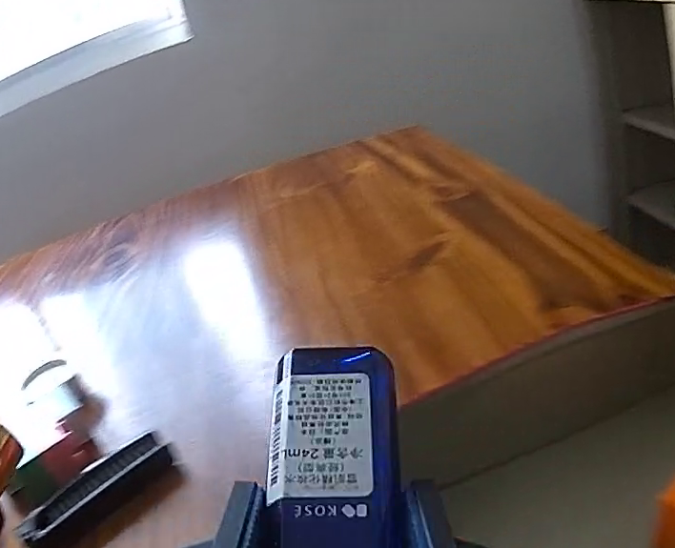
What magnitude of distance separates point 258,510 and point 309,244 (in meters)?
0.444

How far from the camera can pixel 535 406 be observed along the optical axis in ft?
0.792

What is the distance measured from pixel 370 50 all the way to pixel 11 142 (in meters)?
0.883

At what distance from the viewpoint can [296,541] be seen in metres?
0.101

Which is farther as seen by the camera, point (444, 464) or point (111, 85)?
point (111, 85)

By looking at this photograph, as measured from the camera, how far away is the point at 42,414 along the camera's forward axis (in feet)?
1.121

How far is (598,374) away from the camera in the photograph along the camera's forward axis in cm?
24.6

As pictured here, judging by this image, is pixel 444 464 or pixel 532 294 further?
pixel 532 294

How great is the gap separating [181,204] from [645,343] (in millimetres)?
667

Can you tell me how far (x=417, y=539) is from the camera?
0.312 feet

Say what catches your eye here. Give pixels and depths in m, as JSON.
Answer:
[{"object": "blue Kose bottle", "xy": [331, 460], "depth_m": 0.113}, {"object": "pink box", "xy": [532, 355], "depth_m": 0.232}]

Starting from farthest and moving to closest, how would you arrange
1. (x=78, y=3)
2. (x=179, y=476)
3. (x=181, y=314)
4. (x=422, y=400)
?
(x=78, y=3) > (x=181, y=314) > (x=179, y=476) > (x=422, y=400)

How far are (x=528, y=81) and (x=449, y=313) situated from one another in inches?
47.66

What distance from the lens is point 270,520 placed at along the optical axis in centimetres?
10.5

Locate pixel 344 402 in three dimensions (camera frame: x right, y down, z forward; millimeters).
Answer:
(2, 27, 123)

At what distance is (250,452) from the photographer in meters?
0.305

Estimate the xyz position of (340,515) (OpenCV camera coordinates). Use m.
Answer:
(0.001, 0.045, 0.104)

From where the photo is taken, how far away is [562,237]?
441 millimetres
